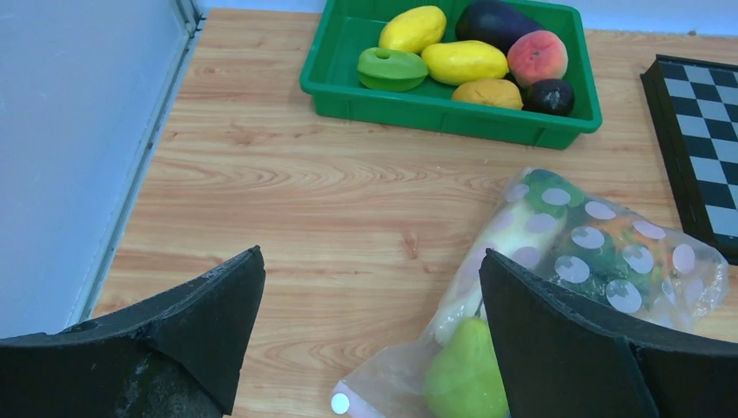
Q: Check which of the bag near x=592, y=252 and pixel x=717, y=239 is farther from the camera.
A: pixel x=717, y=239
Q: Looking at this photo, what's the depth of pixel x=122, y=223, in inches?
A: approximately 17.6 in
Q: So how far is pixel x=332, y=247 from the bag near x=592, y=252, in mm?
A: approximately 252 mm
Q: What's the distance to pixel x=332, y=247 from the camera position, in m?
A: approximately 0.419 m
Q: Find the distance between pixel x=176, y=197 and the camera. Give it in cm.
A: approximately 44.2 cm
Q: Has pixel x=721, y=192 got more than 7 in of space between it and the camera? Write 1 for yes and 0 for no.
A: 1
